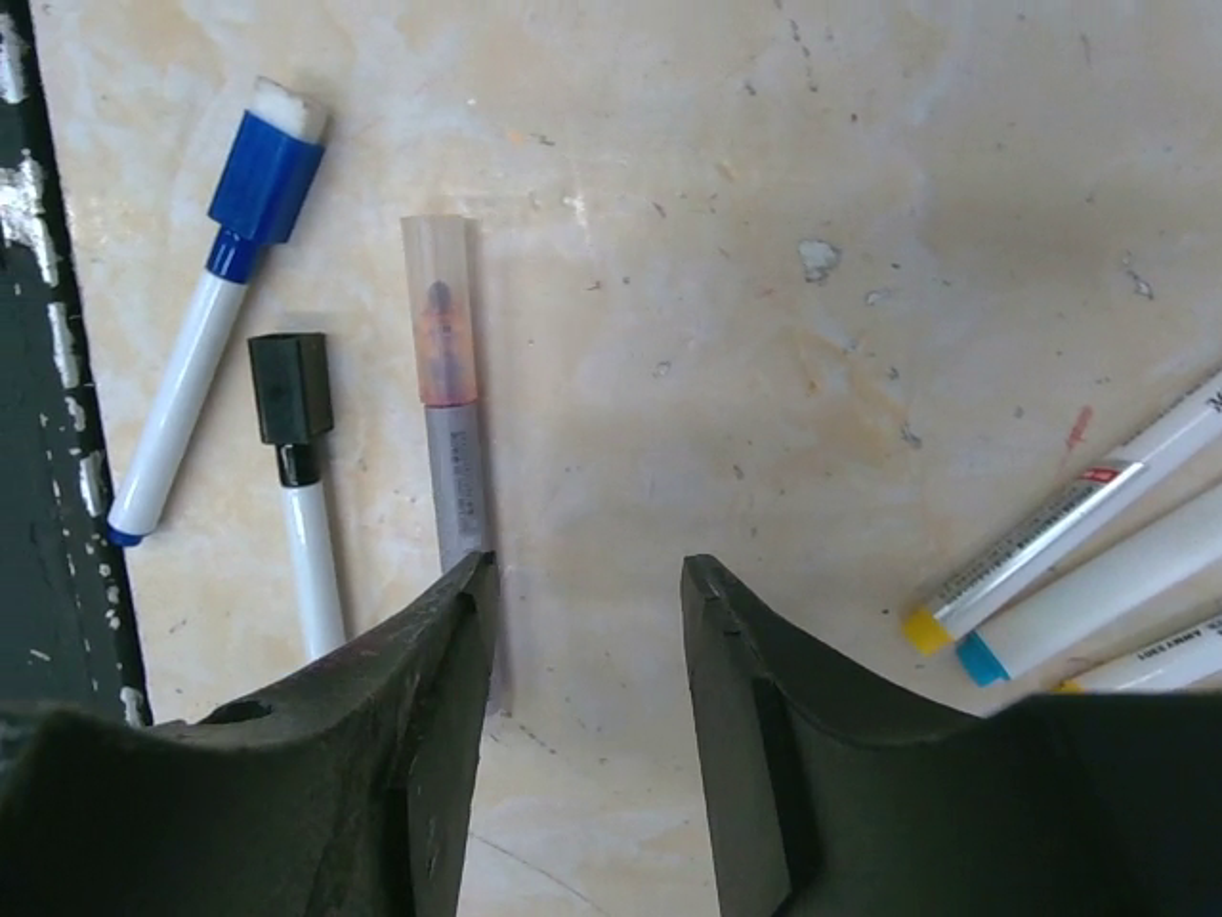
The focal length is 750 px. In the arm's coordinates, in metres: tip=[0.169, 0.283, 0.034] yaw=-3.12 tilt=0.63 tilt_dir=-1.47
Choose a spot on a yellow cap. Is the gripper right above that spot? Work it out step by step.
Yellow cap: pixel (927, 635)
Going straight down, the gripper lands at: (599, 525)
Offset right in the picture ≈ 0.074 m
Offset up in the picture ≈ -0.020 m
Picture right, in the arm's axes = (cos(yaw), sin(yaw)) = (cos(-3.12), sin(-3.12)) = (-1.000, -0.022)
Picture up, in the arm's axes = (-sin(yaw), cos(yaw)) = (0.022, -1.000)
Move = offset right × picture right + offset up × picture up = 0.074 × (-1.000, -0.022) + (-0.020) × (0.022, -1.000) = (-0.074, 0.018) m
Target = tip + move = (0.169, 0.283) + (-0.074, 0.018) = (0.095, 0.301) m
Distance to move = √((-0.074)² + 0.018²) = 0.076 m
Lined up (within 0.02 m)? 0.076 ≥ 0.02, so no
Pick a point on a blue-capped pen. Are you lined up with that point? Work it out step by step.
Blue-capped pen: pixel (273, 161)
Going straight down, the gripper lands at: (599, 525)
Offset right in the picture ≈ -0.064 m
Offset up in the picture ≈ 0.077 m
Picture right, in the arm's axes = (cos(yaw), sin(yaw)) = (cos(-3.12), sin(-3.12)) = (-1.000, -0.022)
Picture up, in the arm's axes = (-sin(yaw), cos(yaw)) = (0.022, -1.000)
Move = offset right × picture right + offset up × picture up = -0.064 × (-1.000, -0.022) + 0.077 × (0.022, -1.000) = (0.066, -0.076) m
Target = tip + move = (0.169, 0.283) + (0.066, -0.076) = (0.235, 0.207) m
Distance to move = √(0.066² + (-0.076)²) = 0.101 m
Lined up (within 0.02 m)? 0.101 ≥ 0.02, so no
